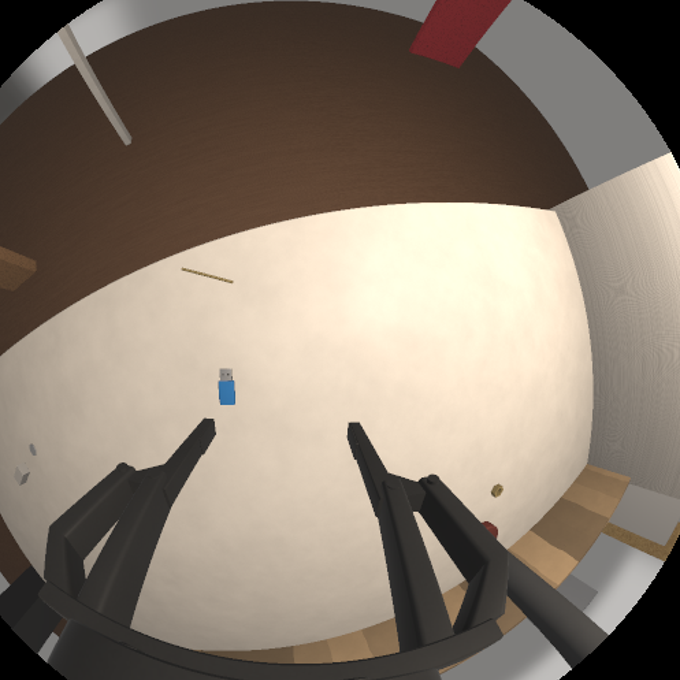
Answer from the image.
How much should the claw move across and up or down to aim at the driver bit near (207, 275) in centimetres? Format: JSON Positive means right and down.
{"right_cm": -8.7, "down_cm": -9.3}
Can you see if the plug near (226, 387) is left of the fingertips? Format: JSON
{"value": true}
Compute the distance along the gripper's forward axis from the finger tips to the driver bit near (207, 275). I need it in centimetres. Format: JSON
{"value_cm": 14.2}
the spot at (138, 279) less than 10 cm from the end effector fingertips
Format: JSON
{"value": false}
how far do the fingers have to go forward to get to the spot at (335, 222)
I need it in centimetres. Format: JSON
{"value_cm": 17.0}
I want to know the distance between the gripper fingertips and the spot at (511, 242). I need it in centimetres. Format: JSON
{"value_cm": 44.4}
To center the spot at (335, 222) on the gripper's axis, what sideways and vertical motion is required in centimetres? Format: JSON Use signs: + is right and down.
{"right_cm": 5.0, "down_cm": -15.6}
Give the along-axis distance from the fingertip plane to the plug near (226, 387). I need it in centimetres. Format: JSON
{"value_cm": 11.6}
